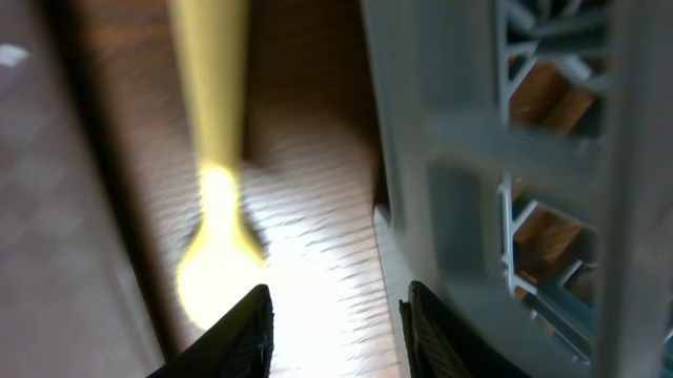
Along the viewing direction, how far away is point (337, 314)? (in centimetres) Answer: 15.6 cm.
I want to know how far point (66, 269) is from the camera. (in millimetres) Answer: 129 mm.
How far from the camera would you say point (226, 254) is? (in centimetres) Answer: 13.8 cm.
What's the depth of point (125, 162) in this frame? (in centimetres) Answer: 12.3 cm.
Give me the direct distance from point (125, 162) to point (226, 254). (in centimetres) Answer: 5.1 cm.
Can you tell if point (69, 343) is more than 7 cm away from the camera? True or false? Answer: True.
